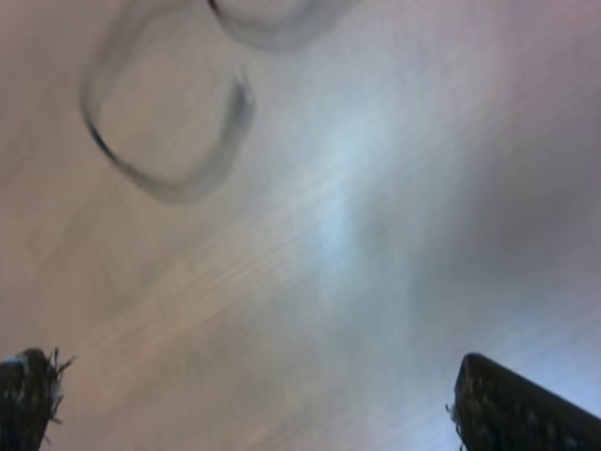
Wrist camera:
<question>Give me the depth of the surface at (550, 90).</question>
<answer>27.2 centimeters</answer>
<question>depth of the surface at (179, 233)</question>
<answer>35.5 centimeters</answer>
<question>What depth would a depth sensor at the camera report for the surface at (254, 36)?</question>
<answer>31.5 centimeters</answer>
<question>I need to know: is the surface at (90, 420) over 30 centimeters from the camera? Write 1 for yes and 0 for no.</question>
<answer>1</answer>
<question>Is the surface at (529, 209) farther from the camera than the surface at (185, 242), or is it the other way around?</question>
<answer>the surface at (185, 242)</answer>
